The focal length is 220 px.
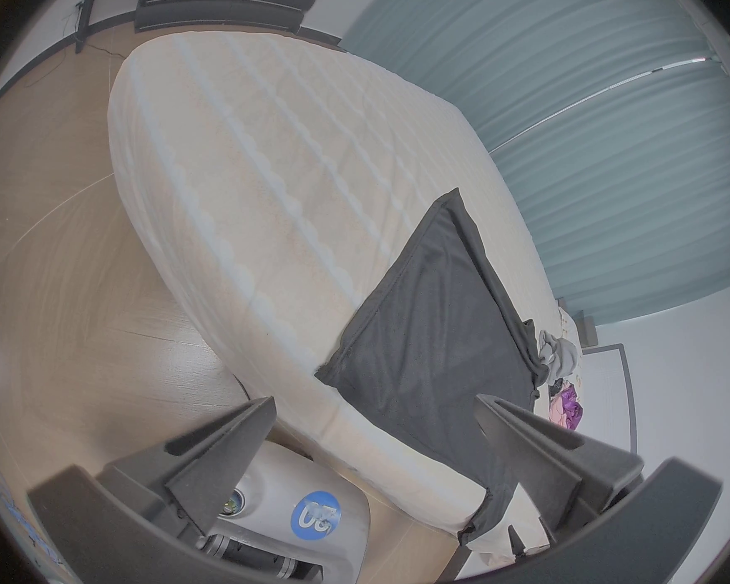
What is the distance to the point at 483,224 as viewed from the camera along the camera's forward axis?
50.9 cm

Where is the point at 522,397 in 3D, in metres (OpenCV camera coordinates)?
(0.388, 0.262, 0.424)

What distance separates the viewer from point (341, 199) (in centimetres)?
23.4

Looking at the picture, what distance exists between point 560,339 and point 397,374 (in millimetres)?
807

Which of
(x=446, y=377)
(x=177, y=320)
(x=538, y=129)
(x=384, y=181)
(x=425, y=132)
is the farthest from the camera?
(x=538, y=129)

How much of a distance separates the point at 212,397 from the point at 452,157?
88.0 centimetres

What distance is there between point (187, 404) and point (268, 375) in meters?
0.413

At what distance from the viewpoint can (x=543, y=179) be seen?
3.603 feet

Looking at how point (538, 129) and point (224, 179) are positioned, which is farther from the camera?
point (538, 129)

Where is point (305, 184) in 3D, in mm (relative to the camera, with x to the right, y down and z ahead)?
(-63, -112, 209)

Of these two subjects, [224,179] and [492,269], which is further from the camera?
[492,269]

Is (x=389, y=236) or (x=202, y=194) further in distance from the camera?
(x=389, y=236)

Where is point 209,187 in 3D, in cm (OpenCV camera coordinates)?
(-13.5, -9.0, 15.3)

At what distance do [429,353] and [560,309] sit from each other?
5.504ft

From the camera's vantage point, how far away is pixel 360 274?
22.5cm

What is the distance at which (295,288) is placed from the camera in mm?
182

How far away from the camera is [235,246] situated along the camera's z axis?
0.161 meters

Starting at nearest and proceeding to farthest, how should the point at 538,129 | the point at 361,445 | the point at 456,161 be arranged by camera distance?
the point at 361,445, the point at 456,161, the point at 538,129

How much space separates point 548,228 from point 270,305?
6.056 ft

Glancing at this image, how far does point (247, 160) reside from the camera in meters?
0.174

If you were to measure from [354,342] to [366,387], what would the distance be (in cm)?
4.4

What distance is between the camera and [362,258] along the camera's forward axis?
232 millimetres

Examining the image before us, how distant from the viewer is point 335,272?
20.7 centimetres
